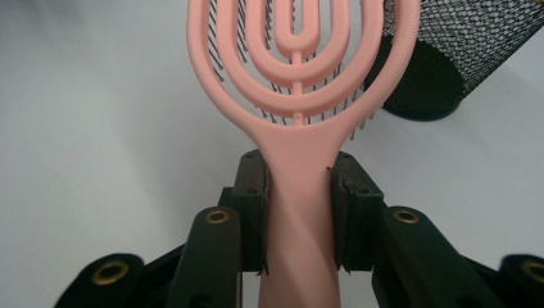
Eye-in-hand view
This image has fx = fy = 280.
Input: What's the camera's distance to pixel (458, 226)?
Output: Approx. 16.0 centimeters.
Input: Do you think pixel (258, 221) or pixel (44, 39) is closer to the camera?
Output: Pixel (258, 221).
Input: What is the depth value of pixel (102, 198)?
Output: Approx. 15.0 centimeters.
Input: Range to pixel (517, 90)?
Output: Approx. 22.0 centimeters.
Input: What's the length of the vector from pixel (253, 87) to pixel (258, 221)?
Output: Approx. 3.5 centimeters.
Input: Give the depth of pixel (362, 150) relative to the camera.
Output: Approx. 17.9 centimeters.
